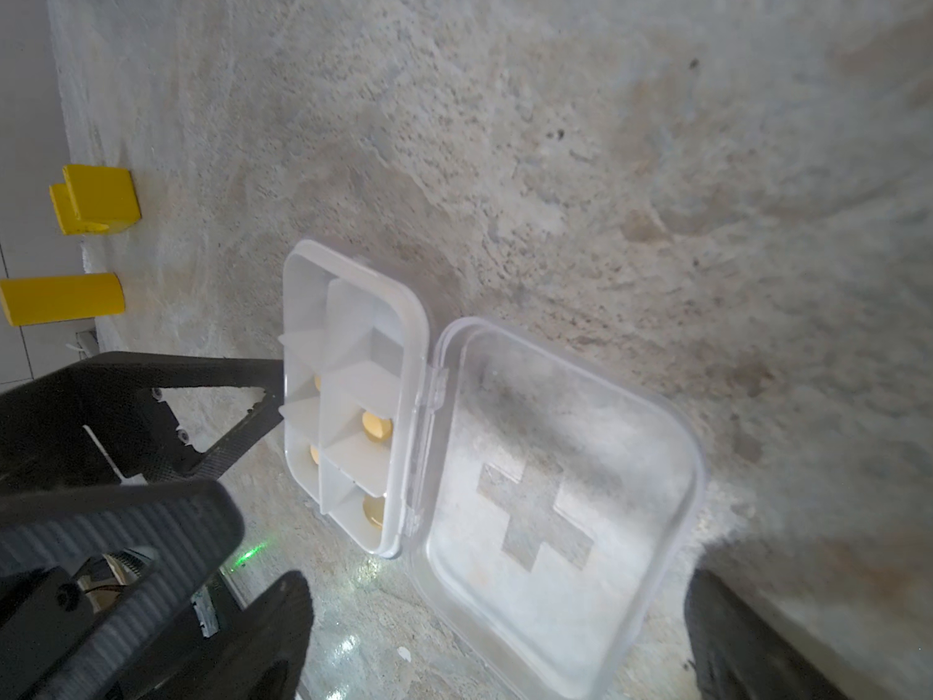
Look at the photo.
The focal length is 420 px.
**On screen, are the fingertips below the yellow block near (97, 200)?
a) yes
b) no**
a) yes

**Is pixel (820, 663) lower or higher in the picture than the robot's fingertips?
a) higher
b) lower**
b) lower

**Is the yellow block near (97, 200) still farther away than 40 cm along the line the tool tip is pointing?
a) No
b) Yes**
a) No

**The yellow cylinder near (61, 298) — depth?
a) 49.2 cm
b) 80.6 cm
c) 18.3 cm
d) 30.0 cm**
d) 30.0 cm

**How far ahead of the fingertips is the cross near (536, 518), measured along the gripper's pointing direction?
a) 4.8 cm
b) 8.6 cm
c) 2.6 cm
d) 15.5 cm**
c) 2.6 cm

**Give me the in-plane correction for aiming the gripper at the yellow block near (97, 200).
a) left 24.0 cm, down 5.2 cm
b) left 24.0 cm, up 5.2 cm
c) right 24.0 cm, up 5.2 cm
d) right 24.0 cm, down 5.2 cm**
b) left 24.0 cm, up 5.2 cm

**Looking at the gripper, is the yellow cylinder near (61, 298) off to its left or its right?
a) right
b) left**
b) left

